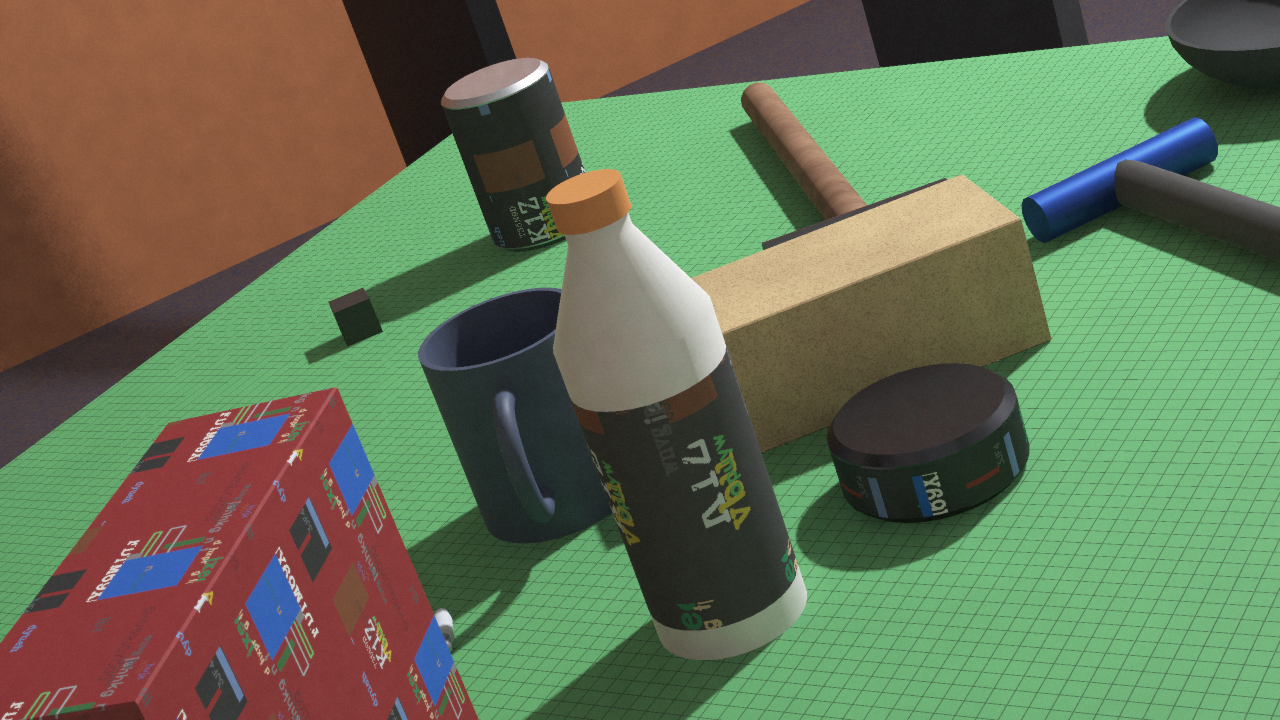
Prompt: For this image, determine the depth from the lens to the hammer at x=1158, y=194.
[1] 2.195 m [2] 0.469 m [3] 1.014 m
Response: [3]

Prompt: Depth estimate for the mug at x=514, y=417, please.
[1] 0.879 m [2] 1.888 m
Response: [1]

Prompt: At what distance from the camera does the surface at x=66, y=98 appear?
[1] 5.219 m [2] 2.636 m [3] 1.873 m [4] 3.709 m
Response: [4]

